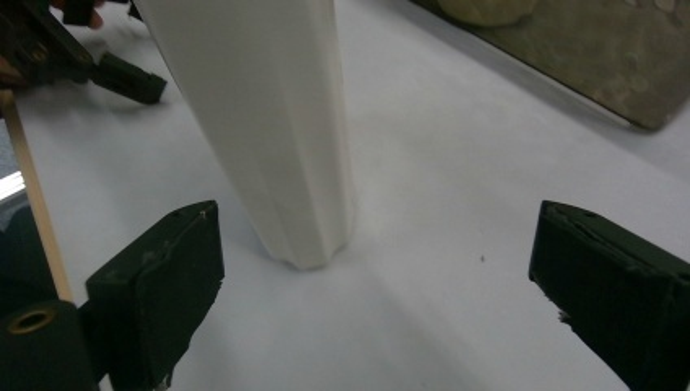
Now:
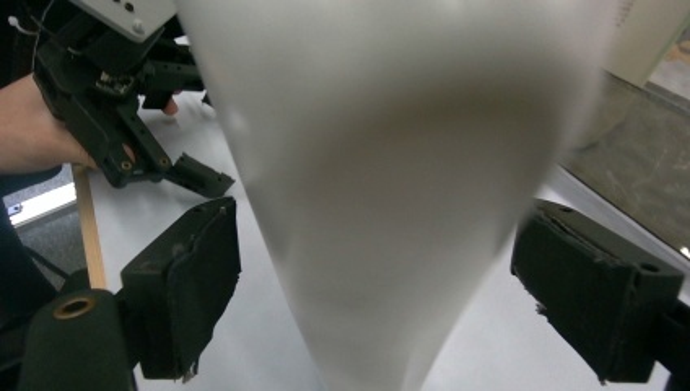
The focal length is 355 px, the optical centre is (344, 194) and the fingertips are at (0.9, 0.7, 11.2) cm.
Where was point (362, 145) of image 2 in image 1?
out of view
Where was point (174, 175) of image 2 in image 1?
[99, 72]
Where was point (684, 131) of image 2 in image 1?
out of view
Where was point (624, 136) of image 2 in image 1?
out of view
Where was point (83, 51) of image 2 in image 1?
out of view
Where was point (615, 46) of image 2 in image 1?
out of view
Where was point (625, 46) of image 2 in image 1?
out of view
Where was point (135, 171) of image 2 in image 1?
[52, 65]
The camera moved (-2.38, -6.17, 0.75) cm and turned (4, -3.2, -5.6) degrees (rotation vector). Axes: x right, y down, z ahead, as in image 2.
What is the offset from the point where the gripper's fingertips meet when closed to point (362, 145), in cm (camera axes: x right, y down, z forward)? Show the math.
Match in image 1: out of view, so can't triangulate
Estimated depth ≈ 8.2 cm
Right of the camera = (x − centre x) × depth / focal length = (362 − 344) × 8.2 / 355 = 0.4 cm
Down from the camera = (y − centre y) × depth / focal length = (145 − 194) × 8.2 / 355 = -1.1 cm
Offset = (right, down, depth) − fingertips = (0.4, -1.1, 8.2) − (0.9, 0.7, 11.2) = (-0.5, -1.8, -3.0) cm
Would closing now pinch that exact spot? no
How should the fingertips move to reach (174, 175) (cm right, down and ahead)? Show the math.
Match in image 1: (99, 72)
Lens distortion: small
Without the rotation = (99, 72) rotated by (-4, 3.2, 5.6) degrees = (143, 82)
Disparity in y = 82 − 175 = -93 px
Pixels from centre = 82 − 194 = -112 px
Depth = (focal length × move down − pixels from centre × move ahead) / disparity = (355 × (-6.17) − (-112) × 0.75) / (-93) = (-2190.35 − (-84)) / (-93) = -2106.35 / (-93) = 22.6 cm
Right of the camera = (x − centre x) × depth / focal length = (174 − 344) × 22.6 / 355 = -10.8 cm
Down from the camera = (y − centre y) × depth / focal length = (175 − 194) × 22.6 / 355 = -1.2 cm
Offset = (right, down, depth) − fingertips = (-10.8, -1.2, 22.6) − (0.9, 0.7, 11.2) = (-11.7, -1.9, 11.4) cm
Would closing now pinch that exact spot? no
